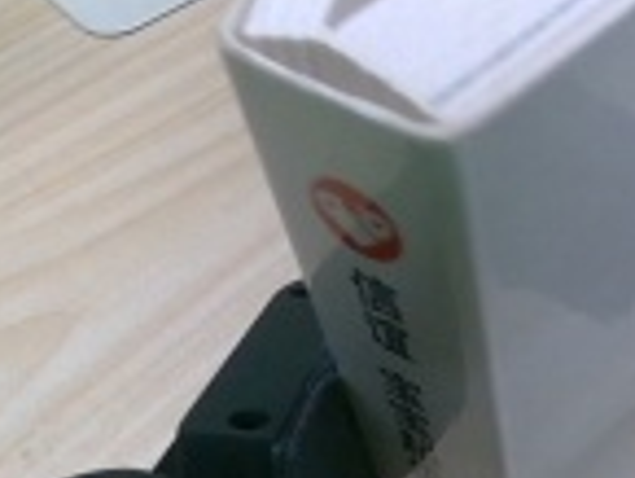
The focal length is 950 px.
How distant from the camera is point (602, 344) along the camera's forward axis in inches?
2.93

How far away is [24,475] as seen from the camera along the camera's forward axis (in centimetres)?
18.5

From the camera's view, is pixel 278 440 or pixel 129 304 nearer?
pixel 278 440

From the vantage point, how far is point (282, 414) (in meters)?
0.076

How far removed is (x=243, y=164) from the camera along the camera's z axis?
8.99 inches

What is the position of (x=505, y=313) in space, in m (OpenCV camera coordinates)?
(0.012, 0.005, 0.062)

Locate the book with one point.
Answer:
(483,427)

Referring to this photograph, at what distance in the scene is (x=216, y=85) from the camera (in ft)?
0.806

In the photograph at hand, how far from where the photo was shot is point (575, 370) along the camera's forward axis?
0.241ft

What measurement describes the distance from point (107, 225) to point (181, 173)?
20 millimetres

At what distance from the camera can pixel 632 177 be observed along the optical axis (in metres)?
0.065

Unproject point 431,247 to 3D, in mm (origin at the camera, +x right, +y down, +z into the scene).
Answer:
(7, 1, 58)

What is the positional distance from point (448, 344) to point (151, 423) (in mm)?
133

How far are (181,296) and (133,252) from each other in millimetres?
17

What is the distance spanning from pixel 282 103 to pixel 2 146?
0.639ft

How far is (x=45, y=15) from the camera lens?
0.270m

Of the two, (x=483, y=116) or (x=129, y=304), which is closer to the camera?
(x=483, y=116)
